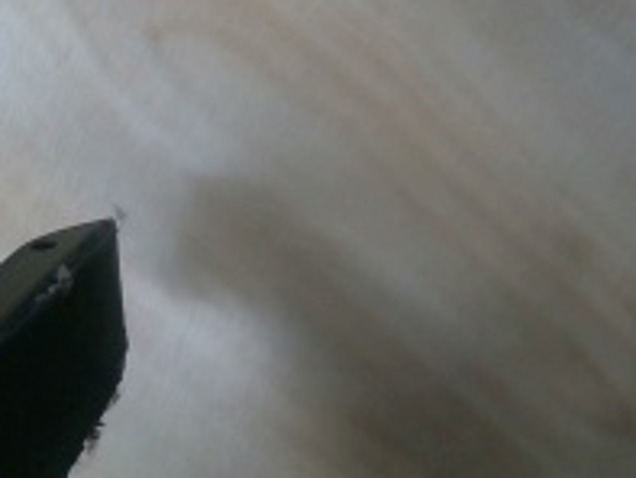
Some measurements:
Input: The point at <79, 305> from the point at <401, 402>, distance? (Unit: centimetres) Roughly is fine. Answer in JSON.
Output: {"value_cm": 6}
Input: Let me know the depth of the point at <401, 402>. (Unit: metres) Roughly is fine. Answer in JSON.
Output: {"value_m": 0.12}
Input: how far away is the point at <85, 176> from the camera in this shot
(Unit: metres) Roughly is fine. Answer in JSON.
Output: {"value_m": 0.12}
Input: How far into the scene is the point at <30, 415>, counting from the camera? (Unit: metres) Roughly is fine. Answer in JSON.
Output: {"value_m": 0.07}
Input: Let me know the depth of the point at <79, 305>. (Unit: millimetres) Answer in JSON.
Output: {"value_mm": 85}
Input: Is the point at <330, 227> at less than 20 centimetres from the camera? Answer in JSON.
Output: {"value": true}
